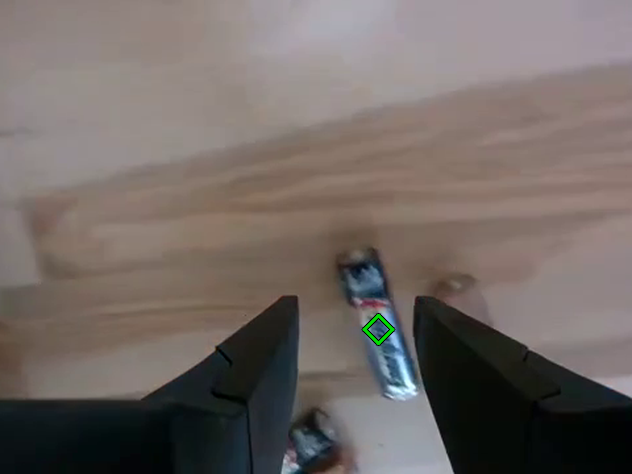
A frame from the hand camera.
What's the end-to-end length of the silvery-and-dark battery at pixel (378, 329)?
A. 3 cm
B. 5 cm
B
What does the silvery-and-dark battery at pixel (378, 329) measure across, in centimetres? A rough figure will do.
1 cm
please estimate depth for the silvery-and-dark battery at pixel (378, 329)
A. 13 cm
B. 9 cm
A
